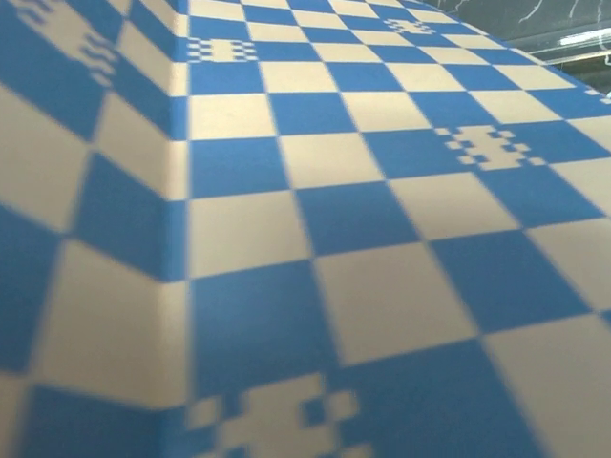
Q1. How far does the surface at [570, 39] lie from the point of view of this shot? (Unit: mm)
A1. about 181 millimeters

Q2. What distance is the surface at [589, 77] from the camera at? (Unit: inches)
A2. about 7.0 inches

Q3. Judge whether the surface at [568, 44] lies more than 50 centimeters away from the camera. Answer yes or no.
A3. no

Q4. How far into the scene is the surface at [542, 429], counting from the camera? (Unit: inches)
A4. about 1.1 inches

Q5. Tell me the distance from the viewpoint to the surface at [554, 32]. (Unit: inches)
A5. about 7.3 inches

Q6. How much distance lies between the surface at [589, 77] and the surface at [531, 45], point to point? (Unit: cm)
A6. about 3.1 centimeters

